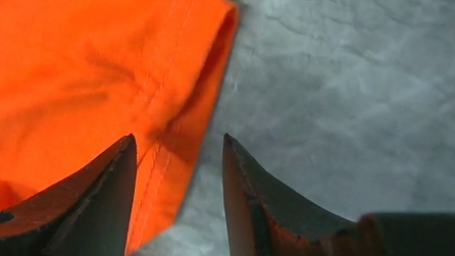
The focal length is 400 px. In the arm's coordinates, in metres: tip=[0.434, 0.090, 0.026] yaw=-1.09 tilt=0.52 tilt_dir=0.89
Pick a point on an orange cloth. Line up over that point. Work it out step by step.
Orange cloth: pixel (16, 50)
Going straight down, the gripper lands at: (183, 135)
Error right in the picture: about -0.069 m
Error up in the picture: about 0.030 m
Picture right, in the arm's axes = (cos(yaw), sin(yaw)) = (cos(-1.09), sin(-1.09)) = (0.462, -0.887)
Picture up, in the arm's axes = (-sin(yaw), cos(yaw)) = (0.887, 0.462)
Move = error right * picture right + error up * picture up = -0.069 * (0.462, -0.887) + 0.030 * (0.887, 0.462) = (-0.005, 0.075) m
New position = tip + move = (0.434, 0.090) + (-0.005, 0.075) = (0.429, 0.165) m
Distance to move = sqrt((-0.005)^2 + 0.075^2) = 0.075 m
Lined up before moving (within 0.02 m)? 0.075 >= 0.02, so no
